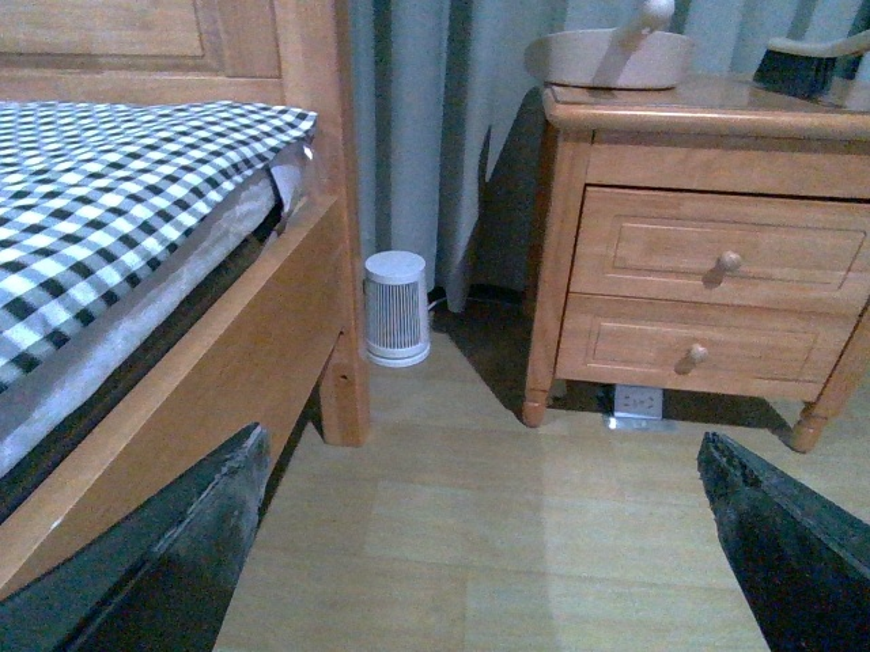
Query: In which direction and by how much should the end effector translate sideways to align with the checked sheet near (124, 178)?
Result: Left by 189 millimetres
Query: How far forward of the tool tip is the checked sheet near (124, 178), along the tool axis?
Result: About 240 millimetres
